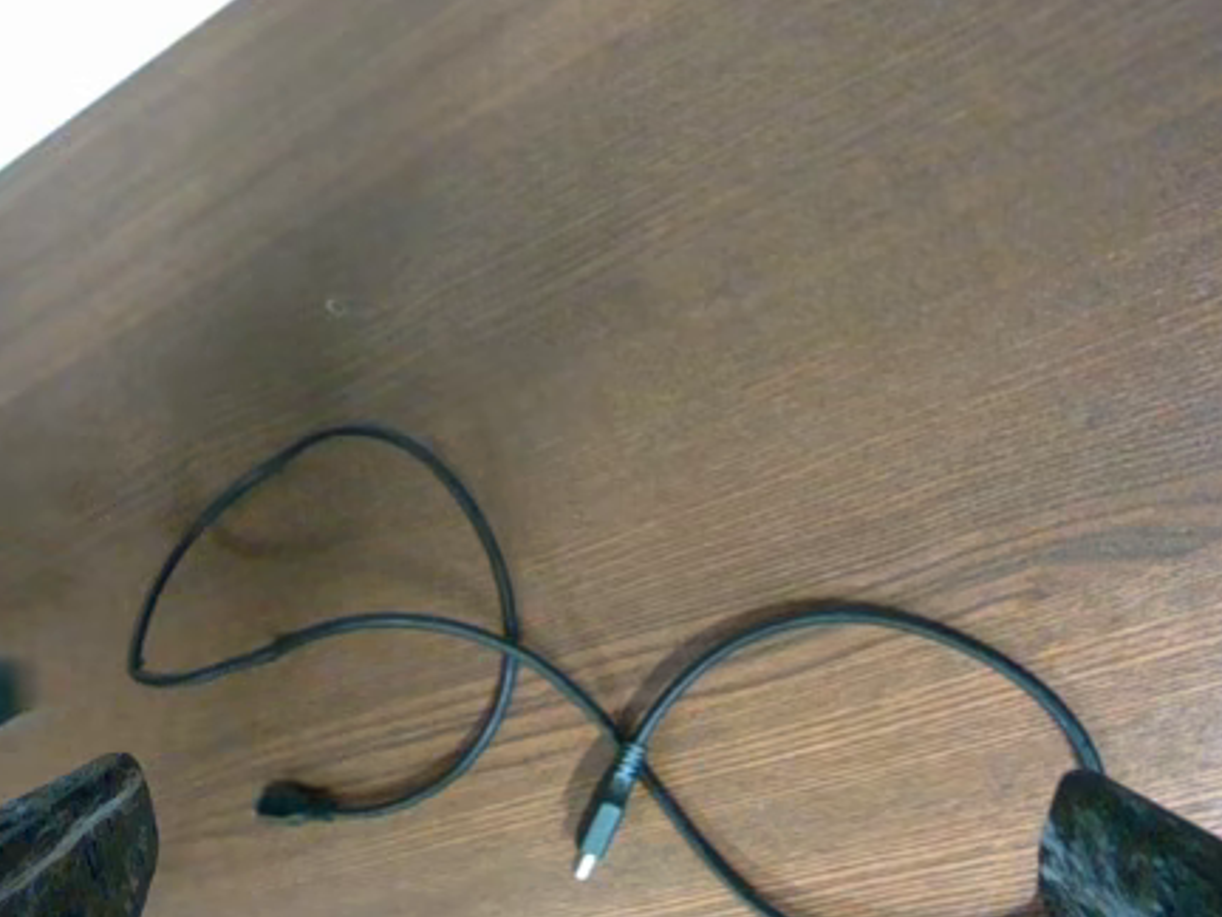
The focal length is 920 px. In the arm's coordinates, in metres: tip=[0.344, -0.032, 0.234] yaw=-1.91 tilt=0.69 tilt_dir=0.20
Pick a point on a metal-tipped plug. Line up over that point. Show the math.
Metal-tipped plug: pixel (603, 819)
Where the gripper would land: (883, 692)
Error right in the picture ≈ -0.099 m
Error up in the picture ≈ -0.049 m
Picture right, in the arm's axes = (cos(yaw), sin(yaw)) = (cos(-1.91), sin(-1.91)) = (-0.333, -0.943)
Picture up, in the arm's axes = (-sin(yaw), cos(yaw)) = (0.943, -0.333)
Move = error right × picture right + error up × picture up = -0.099 × (-0.333, -0.943) + (-0.049) × (0.943, -0.333) = (-0.013, 0.110) m
Target = tip + move = (0.344, -0.032) + (-0.013, 0.110) = (0.331, 0.078) m
Distance to move = √((-0.013)² + 0.110²) = 0.111 m
Lined up already (within 0.02 m)? 0.111 ≥ 0.02, so no
